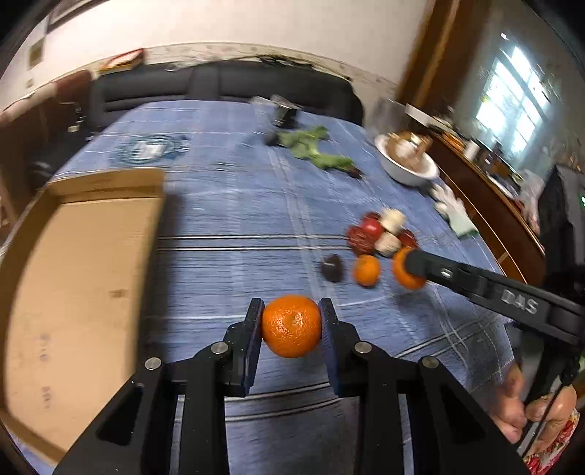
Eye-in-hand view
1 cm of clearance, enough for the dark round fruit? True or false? false
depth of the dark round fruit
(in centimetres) 20.8
